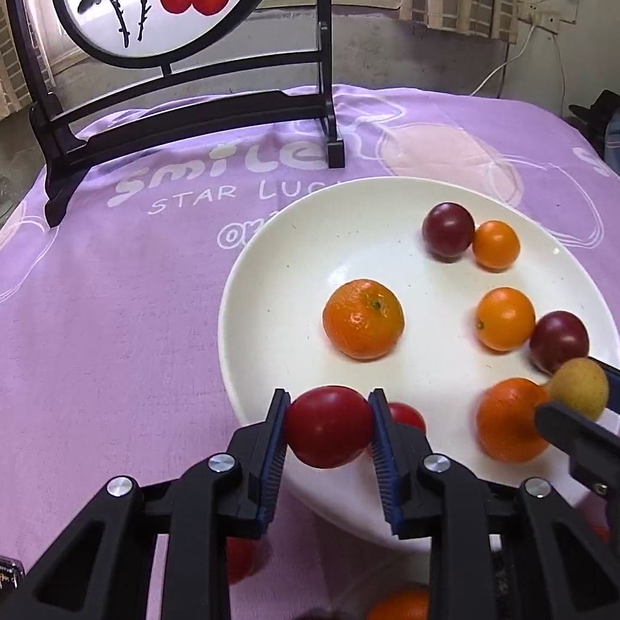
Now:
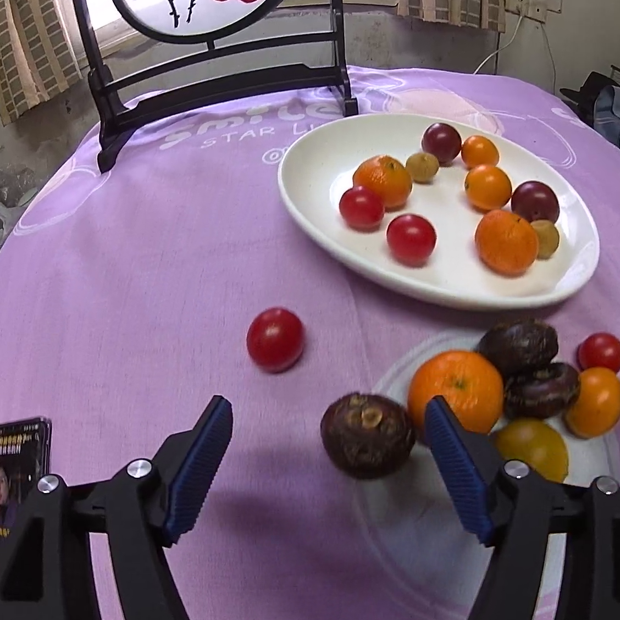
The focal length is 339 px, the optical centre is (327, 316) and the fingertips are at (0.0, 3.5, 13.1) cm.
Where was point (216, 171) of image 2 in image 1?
[161, 256]
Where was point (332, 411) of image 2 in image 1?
out of view
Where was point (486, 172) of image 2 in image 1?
[505, 302]
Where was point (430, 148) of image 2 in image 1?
[434, 237]
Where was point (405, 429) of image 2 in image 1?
out of view
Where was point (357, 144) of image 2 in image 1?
[336, 228]
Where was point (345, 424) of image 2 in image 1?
out of view
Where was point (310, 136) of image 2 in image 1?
[275, 220]
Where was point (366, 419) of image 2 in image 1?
out of view
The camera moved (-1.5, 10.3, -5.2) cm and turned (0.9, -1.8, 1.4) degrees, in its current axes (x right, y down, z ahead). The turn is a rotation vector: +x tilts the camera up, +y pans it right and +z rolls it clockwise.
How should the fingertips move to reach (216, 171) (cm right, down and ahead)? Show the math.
In image 1: (161, 256)
Lens distortion: too large to triangulate
Estimated depth ≈ 30.1 cm
Right of the camera ≈ -11.0 cm
Down from the camera ≈ -14.4 cm
From the fingertips = (right, down, depth) − fingertips = (-11.0, -14.4, 30.1) − (0.0, 3.5, 13.1) = (-11.0, -17.9, 17.0) cm
Between the fingers? no
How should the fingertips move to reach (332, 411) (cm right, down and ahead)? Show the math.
In image 1: out of view, so can't triangulate
Estimated depth ≈ 14.7 cm
Right of the camera = (x − centre x) × depth ÷ focal length = (332 − 327) × 14.7 ÷ 339 = 0.2 cm
Down from the camera = (y − centre y) × depth ÷ focal length = (411 − 316) × 14.7 ÷ 339 = 4.1 cm
From the fingertips = (right, down, depth) − fingertips = (0.2, 4.1, 14.7) − (0.0, 3.5, 13.1) = (0.2, 0.6, 1.6) cm
Between the fingers? maybe
